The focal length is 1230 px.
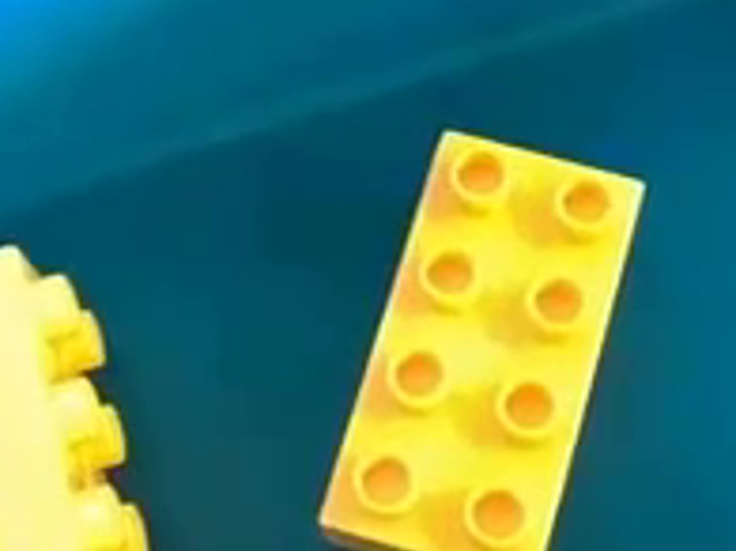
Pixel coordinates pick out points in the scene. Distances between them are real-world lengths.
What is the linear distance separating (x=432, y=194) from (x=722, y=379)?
58mm

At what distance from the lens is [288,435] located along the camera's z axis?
0.20m

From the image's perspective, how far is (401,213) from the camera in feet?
0.69

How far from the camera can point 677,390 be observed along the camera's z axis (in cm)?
20.0

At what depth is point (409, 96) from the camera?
217mm

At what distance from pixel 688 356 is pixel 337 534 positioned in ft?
0.22

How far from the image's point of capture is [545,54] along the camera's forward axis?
21.9 cm

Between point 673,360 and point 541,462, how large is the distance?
0.133 feet

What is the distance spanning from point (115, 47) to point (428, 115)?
56 mm

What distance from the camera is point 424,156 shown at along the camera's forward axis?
21.3cm

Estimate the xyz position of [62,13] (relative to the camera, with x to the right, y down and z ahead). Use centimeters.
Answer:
(-4.3, -3.6, 17.6)

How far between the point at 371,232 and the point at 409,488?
0.172 feet

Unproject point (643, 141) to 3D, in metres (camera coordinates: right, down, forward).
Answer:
(0.047, -0.022, 0.214)

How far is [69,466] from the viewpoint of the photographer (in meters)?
0.16

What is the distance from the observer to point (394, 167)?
0.21m

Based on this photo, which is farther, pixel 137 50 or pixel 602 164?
pixel 602 164

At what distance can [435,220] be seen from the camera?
0.609 feet

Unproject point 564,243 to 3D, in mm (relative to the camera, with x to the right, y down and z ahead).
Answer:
(29, -4, 184)
